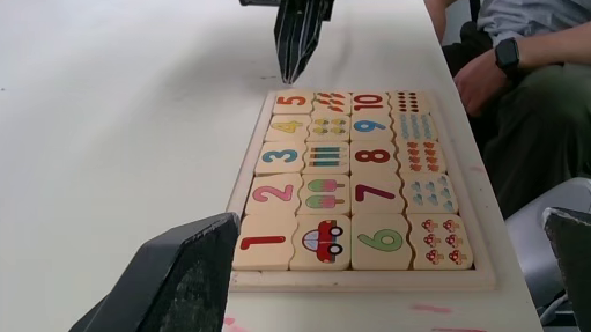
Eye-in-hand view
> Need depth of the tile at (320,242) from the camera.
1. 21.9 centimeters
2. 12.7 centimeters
1. 21.9 centimeters
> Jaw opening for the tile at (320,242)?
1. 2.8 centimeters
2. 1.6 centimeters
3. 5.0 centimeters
1. 2.8 centimeters
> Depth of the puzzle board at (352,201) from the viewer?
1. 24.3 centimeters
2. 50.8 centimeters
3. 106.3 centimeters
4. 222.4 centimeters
1. 24.3 centimeters
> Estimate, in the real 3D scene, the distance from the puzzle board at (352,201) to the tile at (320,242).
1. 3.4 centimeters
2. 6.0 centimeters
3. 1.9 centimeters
1. 3.4 centimeters
